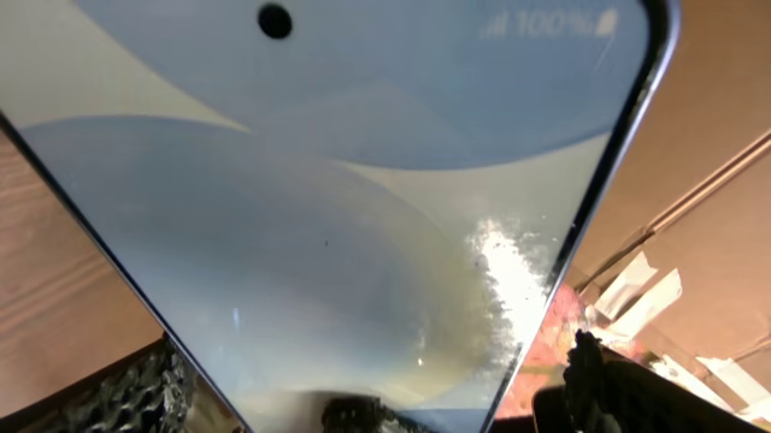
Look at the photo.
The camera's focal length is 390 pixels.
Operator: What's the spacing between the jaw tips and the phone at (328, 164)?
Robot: 56 mm
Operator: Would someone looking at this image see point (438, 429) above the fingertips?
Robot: no
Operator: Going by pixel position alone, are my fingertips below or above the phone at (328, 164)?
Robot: below
